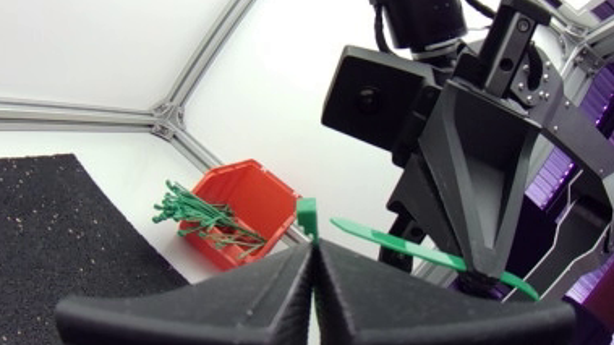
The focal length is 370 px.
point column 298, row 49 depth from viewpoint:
79.5cm
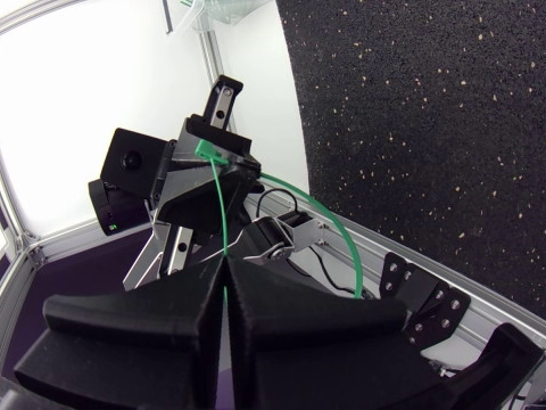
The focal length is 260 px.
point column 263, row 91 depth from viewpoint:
56.9cm
